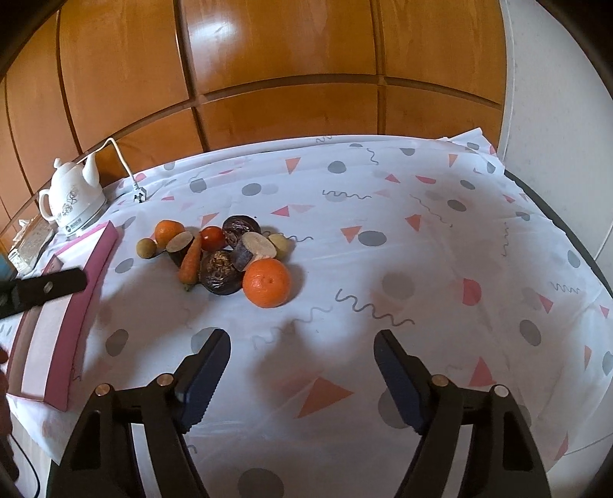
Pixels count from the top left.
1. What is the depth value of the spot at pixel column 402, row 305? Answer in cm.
About 17.8 centimeters
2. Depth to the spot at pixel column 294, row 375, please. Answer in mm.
About 146 millimeters
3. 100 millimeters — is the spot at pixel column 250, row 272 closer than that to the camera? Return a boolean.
False
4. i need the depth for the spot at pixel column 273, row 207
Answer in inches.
About 12.0 inches
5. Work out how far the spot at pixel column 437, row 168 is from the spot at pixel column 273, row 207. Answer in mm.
About 302 millimeters
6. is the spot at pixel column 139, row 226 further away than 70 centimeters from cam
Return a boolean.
False
